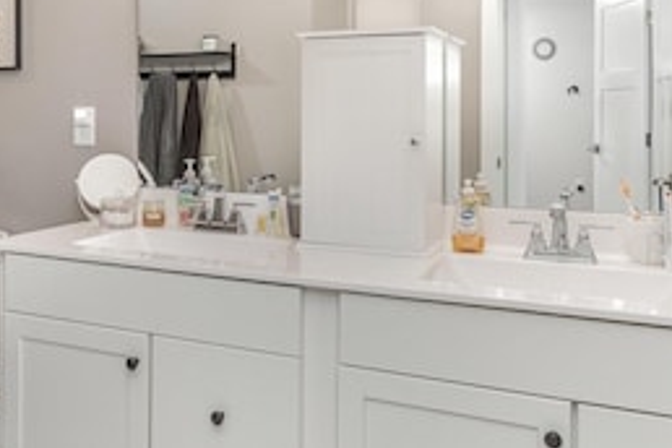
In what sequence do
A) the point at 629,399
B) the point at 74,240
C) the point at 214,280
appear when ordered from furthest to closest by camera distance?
the point at 74,240
the point at 214,280
the point at 629,399

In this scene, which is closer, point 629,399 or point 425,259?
point 629,399

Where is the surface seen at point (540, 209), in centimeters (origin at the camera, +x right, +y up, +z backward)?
(51, 5, -195)

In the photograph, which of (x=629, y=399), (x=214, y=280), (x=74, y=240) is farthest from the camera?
(x=74, y=240)

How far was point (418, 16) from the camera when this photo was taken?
6.40 feet

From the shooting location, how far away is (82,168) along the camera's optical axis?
7.86 feet

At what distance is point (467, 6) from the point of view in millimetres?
1932

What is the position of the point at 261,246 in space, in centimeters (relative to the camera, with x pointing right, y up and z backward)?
(-21, -5, -205)

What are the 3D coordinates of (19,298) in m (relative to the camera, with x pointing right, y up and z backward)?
(-0.85, -0.19, -1.92)

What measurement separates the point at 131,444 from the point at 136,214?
0.73 meters

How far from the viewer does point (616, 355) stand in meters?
1.41

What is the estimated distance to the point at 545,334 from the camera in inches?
57.0

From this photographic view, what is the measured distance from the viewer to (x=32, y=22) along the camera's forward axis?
2.41 m

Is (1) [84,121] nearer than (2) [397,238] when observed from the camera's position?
No

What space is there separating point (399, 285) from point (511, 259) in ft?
1.45

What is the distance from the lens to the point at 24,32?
2428mm

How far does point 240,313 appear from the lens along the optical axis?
167 centimetres

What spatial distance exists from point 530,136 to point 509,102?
103mm

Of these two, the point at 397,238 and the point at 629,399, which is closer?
the point at 629,399

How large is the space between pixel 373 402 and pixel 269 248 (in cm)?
58

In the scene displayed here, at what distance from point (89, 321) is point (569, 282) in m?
1.16

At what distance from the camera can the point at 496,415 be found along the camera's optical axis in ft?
4.90

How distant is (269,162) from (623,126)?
3.14ft
